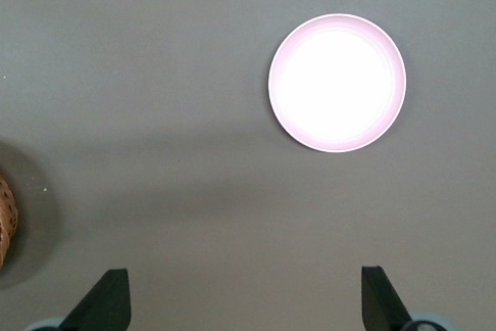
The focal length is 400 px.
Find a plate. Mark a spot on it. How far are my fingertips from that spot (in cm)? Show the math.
Where the fingertips would meet: pixel (245, 274), depth ≈ 16.4 cm
Plate: pixel (338, 69), depth ≈ 58.1 cm
Forward = object depth - fingertip depth = 58.1 - 16.4 = 41.7 cm
Right of the fingertips ≈ 10.8 cm
Down from the fingertips ≈ -14.8 cm
Straight-line distance = √(forward² + right² + down²) = √(41.7² + 10.8² + (-14.8)²) = 45.5 cm
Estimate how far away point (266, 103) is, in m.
0.593
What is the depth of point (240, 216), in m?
0.617
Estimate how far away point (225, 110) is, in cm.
59.5
